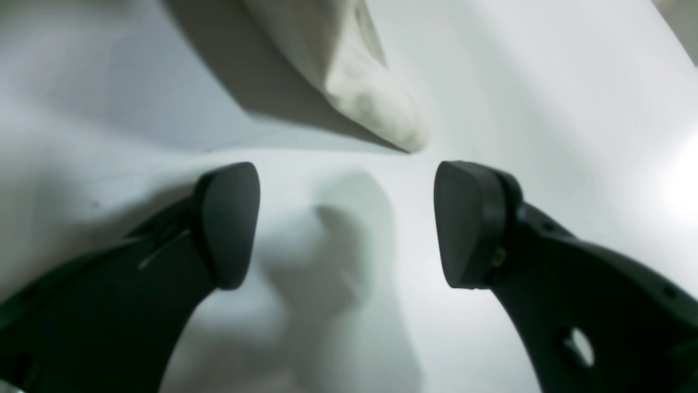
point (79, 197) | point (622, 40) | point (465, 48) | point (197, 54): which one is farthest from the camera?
point (622, 40)

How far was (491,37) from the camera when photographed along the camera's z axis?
0.230m

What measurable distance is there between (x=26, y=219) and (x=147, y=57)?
8.1 cm

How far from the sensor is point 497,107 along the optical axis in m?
0.204

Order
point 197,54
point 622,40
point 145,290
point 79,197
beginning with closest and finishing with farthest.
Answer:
point 145,290
point 79,197
point 197,54
point 622,40

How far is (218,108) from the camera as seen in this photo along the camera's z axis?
13.7 cm

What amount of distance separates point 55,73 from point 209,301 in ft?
0.370

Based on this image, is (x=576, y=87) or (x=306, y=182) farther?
(x=576, y=87)

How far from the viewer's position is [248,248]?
98mm

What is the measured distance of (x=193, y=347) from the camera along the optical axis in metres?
0.106

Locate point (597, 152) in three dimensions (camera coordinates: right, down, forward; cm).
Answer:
(18.7, -3.7, 22.6)

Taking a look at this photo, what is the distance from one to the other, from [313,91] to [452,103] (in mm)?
90

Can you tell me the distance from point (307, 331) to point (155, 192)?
0.081 meters

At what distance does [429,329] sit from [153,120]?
152mm

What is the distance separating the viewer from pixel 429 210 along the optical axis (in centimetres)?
15.5

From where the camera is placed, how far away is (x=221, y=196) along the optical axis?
0.268 ft

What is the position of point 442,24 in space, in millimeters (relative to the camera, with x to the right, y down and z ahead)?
(64, -127, 214)

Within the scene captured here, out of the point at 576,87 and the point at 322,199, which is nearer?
the point at 322,199

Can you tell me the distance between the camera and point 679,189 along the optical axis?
24.9 cm

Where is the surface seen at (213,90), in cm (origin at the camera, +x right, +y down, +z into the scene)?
(-6.7, -5.1, 13.9)

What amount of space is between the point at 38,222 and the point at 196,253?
74 millimetres

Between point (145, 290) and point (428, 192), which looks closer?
point (145, 290)

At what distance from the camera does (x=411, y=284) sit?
0.139m
